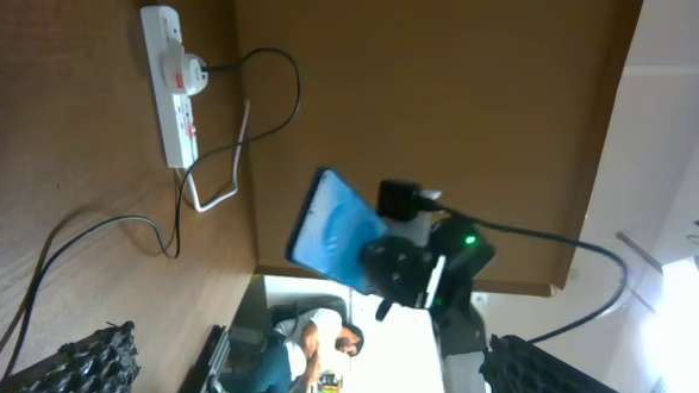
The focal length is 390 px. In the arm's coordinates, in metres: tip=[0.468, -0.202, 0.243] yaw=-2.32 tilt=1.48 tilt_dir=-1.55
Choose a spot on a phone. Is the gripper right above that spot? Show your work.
Phone: at (339, 224)
Going straight down, the gripper lands: left of the picture
Offset right in the picture ≈ 0.200 m
Offset up in the picture ≈ 0.092 m
Picture right, in the arm's axes = (cos(yaw), sin(yaw)) = (cos(-2.32), sin(-2.32)) = (-0.681, -0.732)
Picture up, in the arm's axes = (-sin(yaw), cos(yaw)) = (0.732, -0.681)
Move = offset right × picture right + offset up × picture up = 0.200 × (-0.681, -0.732) + 0.092 × (0.732, -0.681) = (-0.069, -0.209) m
Goal = tip + move = (0.468, -0.202) + (-0.069, -0.209) = (0.399, -0.411) m
Distance to move = √((-0.069)² + (-0.209)²) = 0.220 m
Lined up (within 0.02 m)? 0.220 ≥ 0.02, so no
